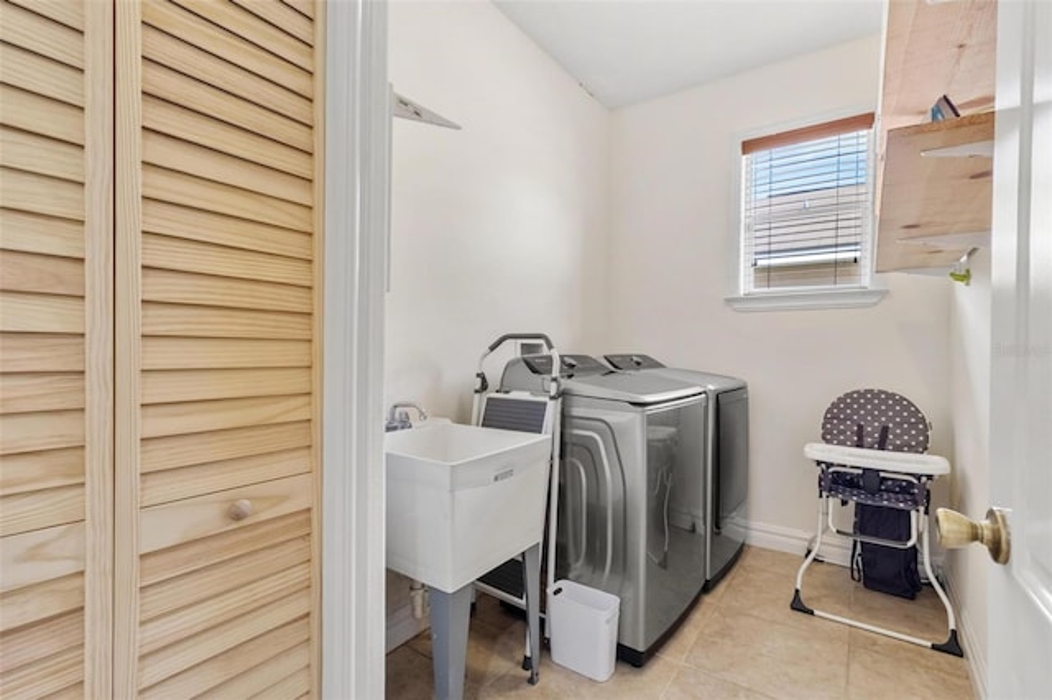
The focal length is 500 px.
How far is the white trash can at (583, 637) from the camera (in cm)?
171.0
